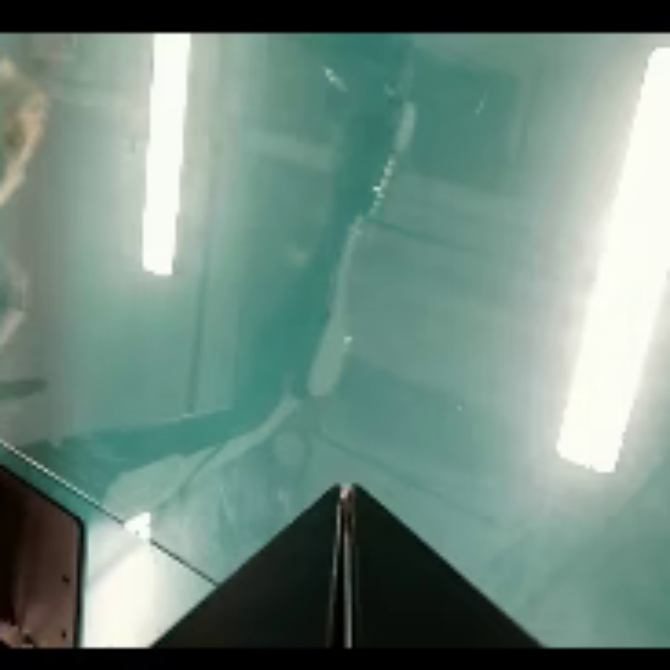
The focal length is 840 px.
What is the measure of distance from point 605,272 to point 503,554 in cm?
14.4

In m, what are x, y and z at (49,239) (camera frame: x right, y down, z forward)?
(-0.201, -0.067, 0.589)

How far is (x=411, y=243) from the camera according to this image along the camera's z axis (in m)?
0.408

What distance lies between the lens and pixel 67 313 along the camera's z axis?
588 mm

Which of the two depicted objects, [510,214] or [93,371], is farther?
[93,371]

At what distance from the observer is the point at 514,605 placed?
0.404 meters

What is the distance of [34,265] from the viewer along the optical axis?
60.4cm

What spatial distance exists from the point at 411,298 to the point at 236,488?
0.589ft

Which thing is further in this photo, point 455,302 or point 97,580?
point 97,580

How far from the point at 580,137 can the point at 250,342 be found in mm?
215

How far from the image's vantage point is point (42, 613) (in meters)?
0.679

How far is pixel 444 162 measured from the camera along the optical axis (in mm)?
391

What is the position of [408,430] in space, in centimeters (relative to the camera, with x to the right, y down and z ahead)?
(3.7, 4.9, 42.6)

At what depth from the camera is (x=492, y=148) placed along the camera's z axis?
376 millimetres

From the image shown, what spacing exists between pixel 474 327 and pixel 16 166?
37.4cm

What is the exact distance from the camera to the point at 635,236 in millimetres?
347

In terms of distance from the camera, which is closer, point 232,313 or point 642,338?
point 642,338

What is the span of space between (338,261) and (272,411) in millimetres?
101

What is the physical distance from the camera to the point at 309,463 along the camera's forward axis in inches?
18.60

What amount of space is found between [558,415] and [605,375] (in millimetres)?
29

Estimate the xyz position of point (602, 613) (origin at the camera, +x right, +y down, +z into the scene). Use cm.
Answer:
(12.1, 12.6, 37.8)
